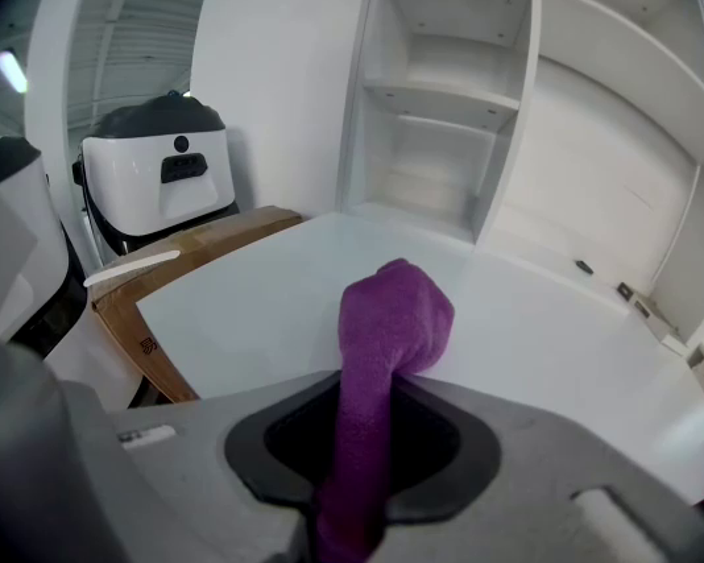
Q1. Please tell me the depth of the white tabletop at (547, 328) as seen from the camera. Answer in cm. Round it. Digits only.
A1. 17

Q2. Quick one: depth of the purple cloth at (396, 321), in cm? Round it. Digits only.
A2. 10

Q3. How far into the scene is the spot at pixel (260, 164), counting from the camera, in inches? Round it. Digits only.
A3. 29

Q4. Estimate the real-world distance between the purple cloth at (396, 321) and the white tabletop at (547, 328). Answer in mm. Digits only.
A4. 215

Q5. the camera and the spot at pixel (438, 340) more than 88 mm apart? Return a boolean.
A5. true

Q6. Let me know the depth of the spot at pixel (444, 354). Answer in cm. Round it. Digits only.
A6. 14

